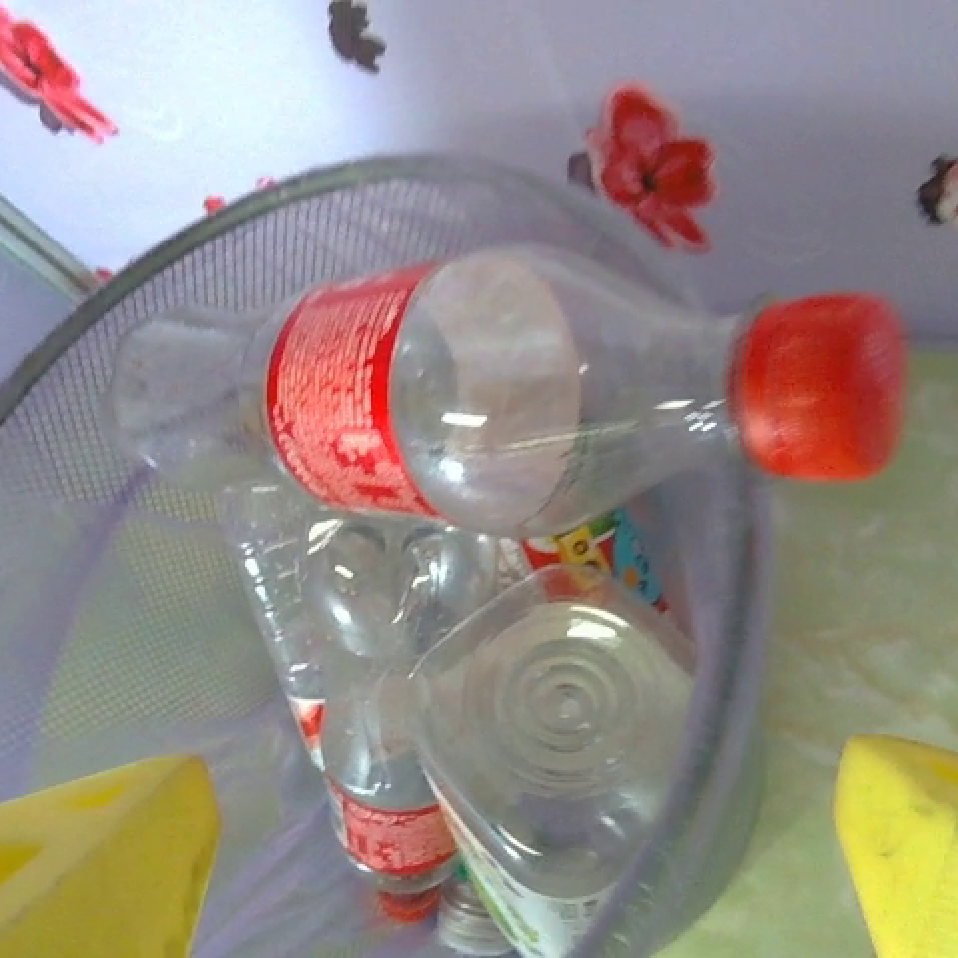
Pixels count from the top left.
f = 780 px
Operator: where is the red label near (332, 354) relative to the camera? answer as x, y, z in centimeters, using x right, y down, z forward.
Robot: (-3.8, -2.7, 16.6)
